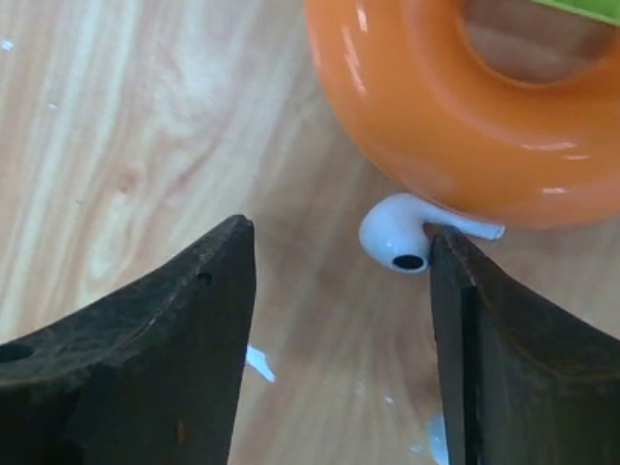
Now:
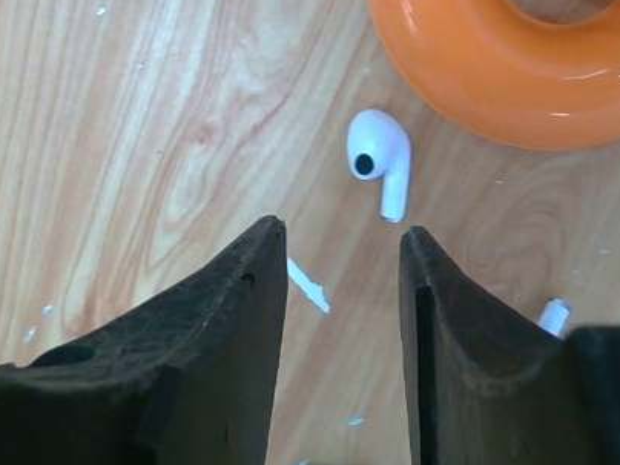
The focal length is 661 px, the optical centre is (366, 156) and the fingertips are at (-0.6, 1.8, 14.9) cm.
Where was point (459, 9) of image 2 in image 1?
[422, 82]
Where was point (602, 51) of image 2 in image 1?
[600, 112]
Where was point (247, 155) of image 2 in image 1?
[176, 207]
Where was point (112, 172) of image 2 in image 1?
[29, 223]
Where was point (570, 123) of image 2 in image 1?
[566, 199]
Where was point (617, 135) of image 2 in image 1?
out of view
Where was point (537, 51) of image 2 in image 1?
[521, 118]
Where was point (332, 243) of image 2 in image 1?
[273, 306]
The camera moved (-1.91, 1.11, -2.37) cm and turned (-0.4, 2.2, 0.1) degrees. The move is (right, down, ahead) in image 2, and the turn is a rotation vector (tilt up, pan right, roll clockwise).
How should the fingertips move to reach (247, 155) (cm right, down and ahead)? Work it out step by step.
Same point in image 1: (176, 207)
Lens distortion: small
With the camera's turn undone = (176, 207) rotated by (0.4, -2.2, -0.1) degrees = (148, 203)
Disparity in x = 148 − 247 = -99 px
Pixels from centre = 148 − 366 = -218 px
Depth = (focal length × move right − pixels from centre × move ahead) ÷ disparity = (661 × (-1.91) − (-218) × (-2.37)) ÷ (-99) = (-1262.51 − 516.66) ÷ (-99) = -1779.17 ÷ (-99) = 18.0 cm
Right of the camera = (x − centre x) × depth ÷ focal length = (247 − 366) × 18.0 ÷ 661 = -3.2 cm
Down from the camera = (y − centre y) × depth ÷ focal length = (155 − 156) × 18.0 ÷ 661 = 0.0 cm
From the fingertips = (right, down, depth) − fingertips = (-3.2, 0.0, 18.0) − (-0.6, 1.8, 14.9) = (-2.6, -1.8, 3.1) cm
Between the fingers? no
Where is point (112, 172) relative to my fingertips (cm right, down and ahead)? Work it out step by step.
Same point in image 1: (29, 223)
Lens distortion: small
With the camera's turn undone = (29, 223) rotated by (0.4, -2.2, -0.1) degrees = (-3, 220)
Disparity in x = -3 − 112 = -115 px
Pixels from centre = -3 − 366 = -369 px
Depth = (focal length × move right − pixels from centre × move ahead) ÷ disparity = (661 × (-1.91) − (-369) × (-2.37)) ÷ (-115) = (-1262.51 − 874.53) ÷ (-115) = -2137.04 ÷ (-115) = 18.6 cm
Right of the camera = (x − centre x) × depth ÷ focal length = (112 − 366) × 18.6 ÷ 661 = -7.1 cm
Down from the camera = (y − centre y) × depth ÷ focal length = (172 − 156) × 18.6 ÷ 661 = 0.5 cm
From the fingertips = (right, down, depth) − fingertips = (-7.1, 0.5, 18.6) − (-0.6, 1.8, 14.9) = (-6.5, -1.3, 3.7) cm
Between the fingers? no
